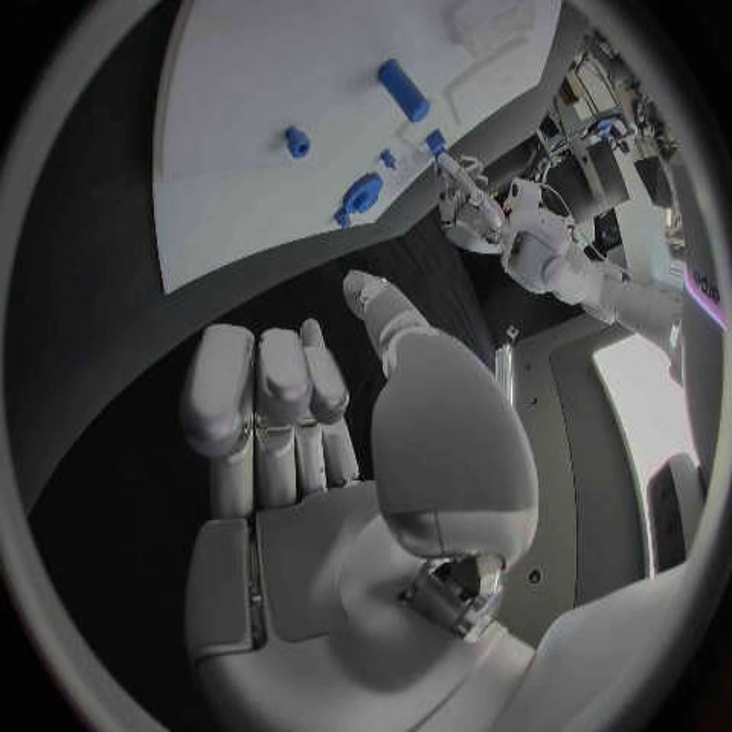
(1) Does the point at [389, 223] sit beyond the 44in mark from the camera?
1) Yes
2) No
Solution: 2) No
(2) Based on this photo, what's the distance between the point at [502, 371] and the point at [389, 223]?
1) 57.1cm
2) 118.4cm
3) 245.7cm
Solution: 3) 245.7cm
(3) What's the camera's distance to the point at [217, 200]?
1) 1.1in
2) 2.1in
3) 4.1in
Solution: 3) 4.1in
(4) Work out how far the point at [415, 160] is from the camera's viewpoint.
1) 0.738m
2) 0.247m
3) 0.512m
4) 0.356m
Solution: 2) 0.247m
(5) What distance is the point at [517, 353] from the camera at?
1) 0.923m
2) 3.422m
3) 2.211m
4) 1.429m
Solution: 3) 2.211m
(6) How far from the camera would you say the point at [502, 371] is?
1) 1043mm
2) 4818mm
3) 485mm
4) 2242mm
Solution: 4) 2242mm
